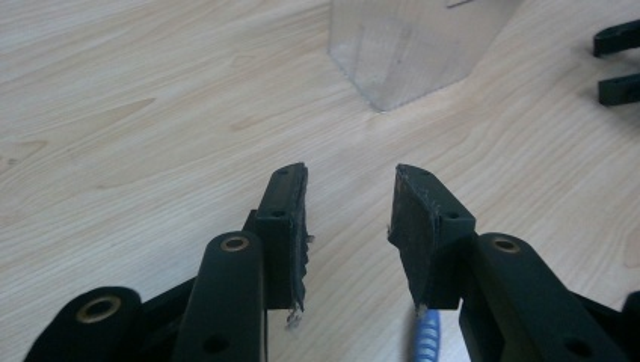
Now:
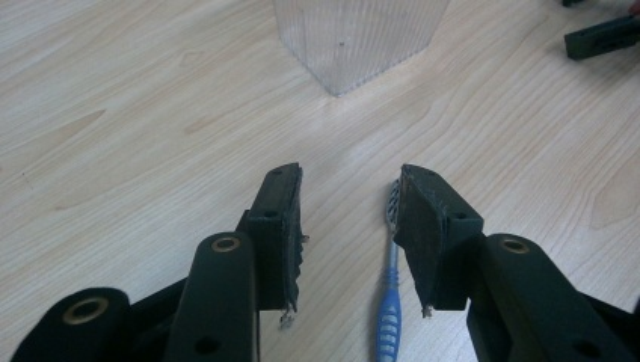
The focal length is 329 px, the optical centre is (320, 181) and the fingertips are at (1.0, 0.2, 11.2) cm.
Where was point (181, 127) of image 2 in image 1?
[228, 123]
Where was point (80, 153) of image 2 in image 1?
[127, 136]
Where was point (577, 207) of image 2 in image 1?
[610, 244]
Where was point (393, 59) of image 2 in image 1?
[435, 85]
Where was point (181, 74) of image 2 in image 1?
[232, 74]
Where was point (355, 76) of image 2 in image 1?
[399, 96]
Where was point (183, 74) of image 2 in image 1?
[233, 74]
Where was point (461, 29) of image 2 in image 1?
[498, 65]
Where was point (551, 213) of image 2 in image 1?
[585, 247]
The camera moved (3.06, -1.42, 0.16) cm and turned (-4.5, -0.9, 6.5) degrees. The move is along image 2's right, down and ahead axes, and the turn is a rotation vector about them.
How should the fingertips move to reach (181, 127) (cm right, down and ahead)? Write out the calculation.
In image 1: (228, 123)
Lens distortion: small
With the camera's turn undone = (228, 123) rotated by (4.5, 0.9, -6.5) degrees = (225, 107)
Parallax in x = 225 - 181 = 44 px
Pixels from centre = 225 - 320 = -95 px
Depth = (focal length · move right - pixels from centre · move ahead) / parallax = (329 · 3.06 - (-95) · 0.16) / 44 = (1006.74 - (-15.2)) / 44 = 1021.94 / 44 = 23.2 cm
Right of the camera = (x - centre x) · depth / focal length = (181 - 320) · 23.2 / 329 = -9.8 cm
Down from the camera = (y - centre y) · depth / focal length = (127 - 181) · 23.2 / 329 = -3.8 cm
From the fingertips = (right, down, depth) - fingertips = (-9.8, -3.8, 23.2) - (1.0, 0.2, 11.2) = (-10.8, -4.0, 12.0) cm
Is that point where the fingertips would close? no
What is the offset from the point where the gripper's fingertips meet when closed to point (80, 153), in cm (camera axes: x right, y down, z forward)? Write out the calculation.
In image 1: (127, 136)
Lens distortion: small
With the camera's turn undone = (127, 136) rotated by (4.5, 0.9, -6.5) degrees = (126, 132)
Parallax in x = 126 - 80 = 46 px
Pixels from centre = 126 - 320 = -194 px
Depth = (focal length · move right - pixels from centre · move ahead) / parallax = (329 · 3.06 - (-194) · 0.16) / 46 = (1006.74 - (-31.04)) / 46 = 1037.78 / 46 = 22.6 cm
Right of the camera = (x - centre x) · depth / focal length = (80 - 320) · 22.6 / 329 = -16.5 cm
Down from the camera = (y - centre y) · depth / focal length = (153 - 181) · 22.6 / 329 = -1.9 cm
From the fingertips = (right, down, depth) - fingertips = (-16.5, -1.9, 22.6) - (1.0, 0.2, 11.2) = (-17.5, -2.1, 11.4) cm
Is that point where the fingertips would close? no
